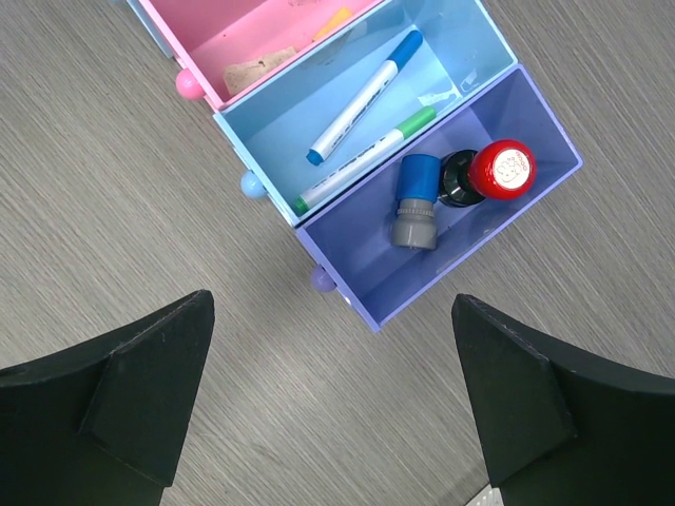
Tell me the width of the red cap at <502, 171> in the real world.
Just about 36 millimeters.
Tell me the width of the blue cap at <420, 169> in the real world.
Just about 27 millimeters.
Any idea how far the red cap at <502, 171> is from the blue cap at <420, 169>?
Roughly 59 millimeters in a straight line.
